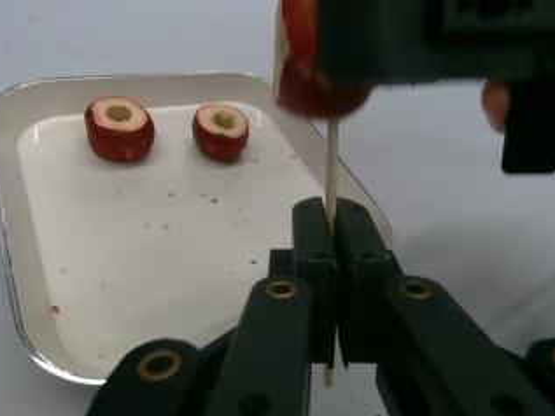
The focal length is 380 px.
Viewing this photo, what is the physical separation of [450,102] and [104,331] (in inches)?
12.67

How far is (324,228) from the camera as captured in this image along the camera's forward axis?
8.9cm

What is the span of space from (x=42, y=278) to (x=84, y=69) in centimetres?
14.1

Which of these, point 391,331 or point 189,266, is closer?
point 391,331

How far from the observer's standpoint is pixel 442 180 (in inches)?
9.81

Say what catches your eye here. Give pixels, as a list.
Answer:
- skewer (333,163)

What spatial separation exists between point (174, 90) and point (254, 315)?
18.3 centimetres

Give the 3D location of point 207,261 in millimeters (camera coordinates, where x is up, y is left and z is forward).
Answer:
(-22, 29, 161)

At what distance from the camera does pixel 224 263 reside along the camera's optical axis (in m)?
0.162

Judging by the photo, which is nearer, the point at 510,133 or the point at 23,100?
the point at 510,133

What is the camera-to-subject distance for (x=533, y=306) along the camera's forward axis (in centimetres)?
19.7

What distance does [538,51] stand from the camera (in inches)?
2.66

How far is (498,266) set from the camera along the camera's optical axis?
0.688ft

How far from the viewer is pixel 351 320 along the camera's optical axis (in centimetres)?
7.5

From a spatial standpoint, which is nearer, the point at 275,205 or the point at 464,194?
the point at 275,205

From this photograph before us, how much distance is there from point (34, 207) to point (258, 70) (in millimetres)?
177

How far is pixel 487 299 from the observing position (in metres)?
0.192

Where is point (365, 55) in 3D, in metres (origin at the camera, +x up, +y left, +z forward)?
(0.026, -0.015, 0.065)
